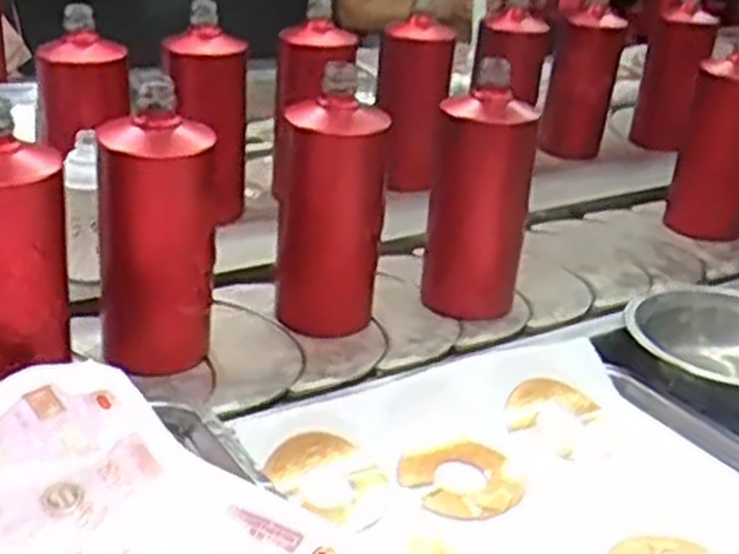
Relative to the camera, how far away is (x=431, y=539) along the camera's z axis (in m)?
0.591

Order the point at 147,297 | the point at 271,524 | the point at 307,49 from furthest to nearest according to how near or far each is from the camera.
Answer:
the point at 307,49, the point at 147,297, the point at 271,524

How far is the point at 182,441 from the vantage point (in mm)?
593

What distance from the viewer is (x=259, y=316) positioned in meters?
0.811

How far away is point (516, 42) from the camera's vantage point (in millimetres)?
1198

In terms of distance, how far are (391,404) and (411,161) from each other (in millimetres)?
457

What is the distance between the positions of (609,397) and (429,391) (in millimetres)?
153

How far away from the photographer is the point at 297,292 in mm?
802

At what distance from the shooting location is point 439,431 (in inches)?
27.56

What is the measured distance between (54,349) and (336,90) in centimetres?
29.4

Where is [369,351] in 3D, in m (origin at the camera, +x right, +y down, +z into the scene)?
(0.000, 0.059, 0.766)

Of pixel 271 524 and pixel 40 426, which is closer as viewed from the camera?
pixel 271 524

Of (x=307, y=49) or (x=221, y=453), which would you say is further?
(x=307, y=49)

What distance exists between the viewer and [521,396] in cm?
73.7

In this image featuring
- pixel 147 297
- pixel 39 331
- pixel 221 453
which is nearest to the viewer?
pixel 221 453

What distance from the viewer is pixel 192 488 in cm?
54.8

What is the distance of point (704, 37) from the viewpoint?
121.4 cm

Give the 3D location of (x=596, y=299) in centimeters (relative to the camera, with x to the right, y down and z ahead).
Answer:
(21.0, 2.1, 89.3)

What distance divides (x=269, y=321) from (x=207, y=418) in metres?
0.214

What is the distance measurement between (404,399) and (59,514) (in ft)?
0.861

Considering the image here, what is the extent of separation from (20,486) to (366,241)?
1.127 feet

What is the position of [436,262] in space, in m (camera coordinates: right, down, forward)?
(0.059, -0.013, 0.854)
